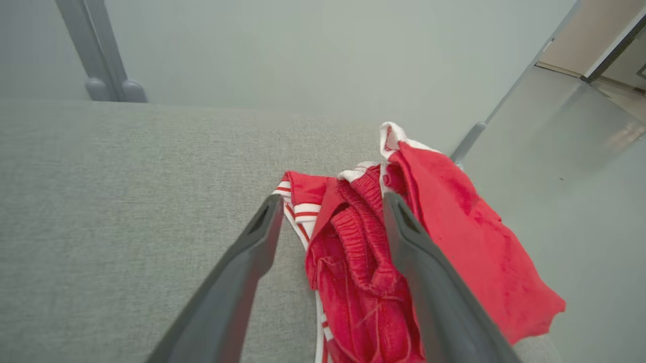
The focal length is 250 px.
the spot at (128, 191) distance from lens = 20cm
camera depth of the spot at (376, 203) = 17cm
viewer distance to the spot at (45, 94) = 50cm
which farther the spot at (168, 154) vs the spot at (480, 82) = The spot at (480, 82)
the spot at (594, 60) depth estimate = 270cm
